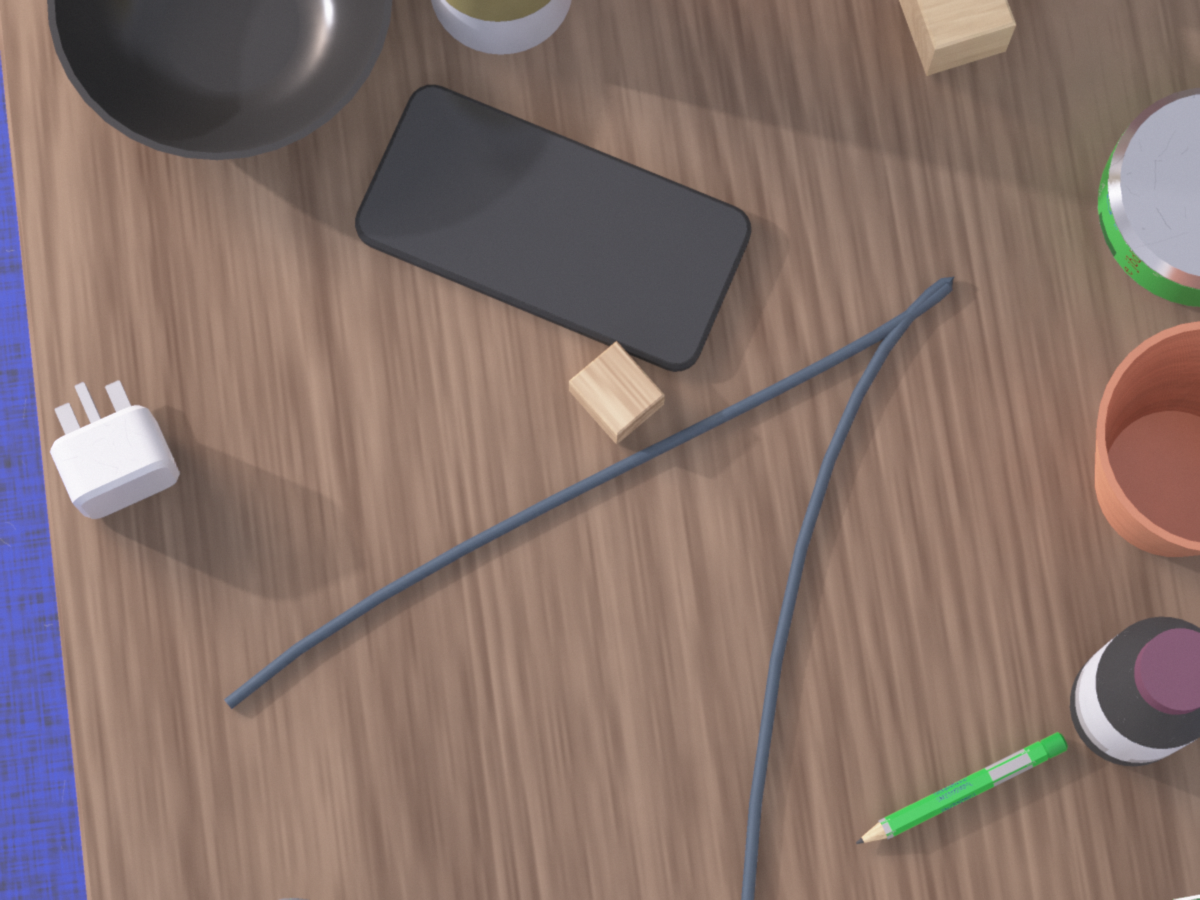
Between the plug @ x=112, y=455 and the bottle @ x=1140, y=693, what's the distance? 0.40 meters.
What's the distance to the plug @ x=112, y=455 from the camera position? 1.19 meters.
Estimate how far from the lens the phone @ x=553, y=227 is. 1.25 meters.
